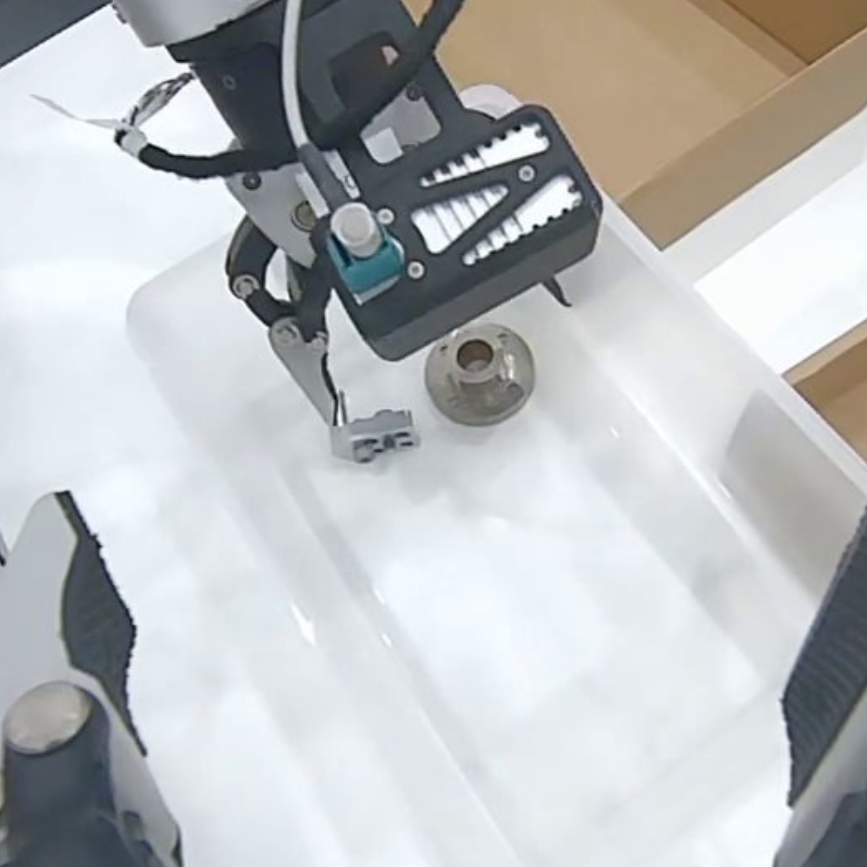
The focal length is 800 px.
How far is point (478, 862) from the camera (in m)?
0.323
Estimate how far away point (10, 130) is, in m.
0.496
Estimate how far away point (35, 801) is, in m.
0.071
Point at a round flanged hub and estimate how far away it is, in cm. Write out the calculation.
Position in the image: (479, 373)
Opposite edges: (428, 394), (533, 359)
Apparent span = sqrt((533 - 428)^2 + (394 - 359)^2) = 111 px
Actual span ≈ 5.5 cm
Depth = focal length * actual span / apparent span = 800 * 5.5 / 111 = 39.6 cm
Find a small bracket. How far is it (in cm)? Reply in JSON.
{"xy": [375, 435], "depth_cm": 37.9}
